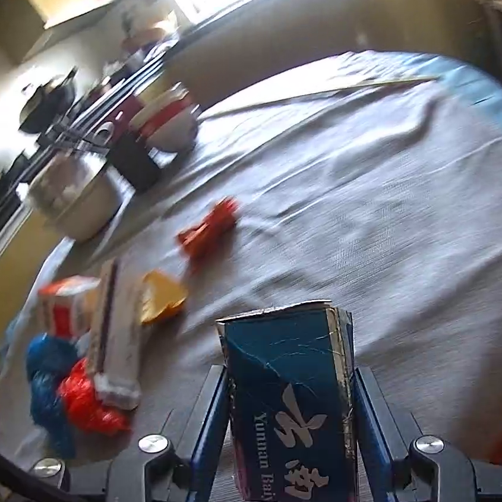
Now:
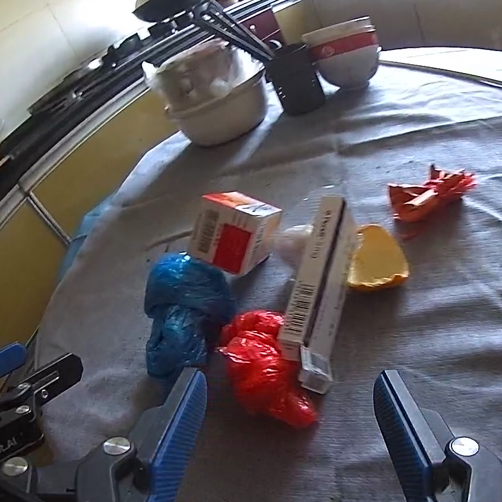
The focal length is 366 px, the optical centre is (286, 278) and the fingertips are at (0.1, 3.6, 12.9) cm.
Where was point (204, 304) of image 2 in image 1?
[56, 365]
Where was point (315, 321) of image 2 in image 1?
[105, 355]
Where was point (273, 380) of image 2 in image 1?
[83, 403]
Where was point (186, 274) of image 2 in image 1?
[42, 347]
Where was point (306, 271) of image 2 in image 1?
[94, 322]
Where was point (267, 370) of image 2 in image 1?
[78, 397]
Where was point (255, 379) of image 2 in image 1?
[73, 406]
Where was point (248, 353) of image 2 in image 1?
[67, 389]
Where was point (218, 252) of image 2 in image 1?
[57, 327]
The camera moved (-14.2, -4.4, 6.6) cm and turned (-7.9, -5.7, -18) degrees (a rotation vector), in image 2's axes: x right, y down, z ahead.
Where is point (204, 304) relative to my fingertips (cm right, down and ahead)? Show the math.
Same point in image 1: (56, 365)
Lens distortion: too large to triangulate
Depth by eye ≈ 25.1 cm
Right of the camera ≈ -5.8 cm
Down from the camera ≈ 1.8 cm
From the fingertips = (right, down, depth) − fingertips = (-5.8, 1.8, 25.1) − (0.1, 3.6, 12.9) = (-5.9, -1.8, 12.2) cm
Between the fingers? no
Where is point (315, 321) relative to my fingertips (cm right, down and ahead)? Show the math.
Same point in image 1: (105, 355)
Lens distortion: too large to triangulate
Depth by eye ≈ 21.4 cm
Right of the camera = (x − centre x) × depth / focal length = (315 − 286) × 21.4 / 366 = 1.7 cm
Down from the camera = (y − centre y) × depth / focal length = (321 − 278) × 21.4 / 366 = 2.5 cm
From the fingertips = (right, down, depth) − fingertips = (1.7, 2.5, 21.4) − (0.1, 3.6, 12.9) = (1.6, -1.1, 8.5) cm
Between the fingers? no
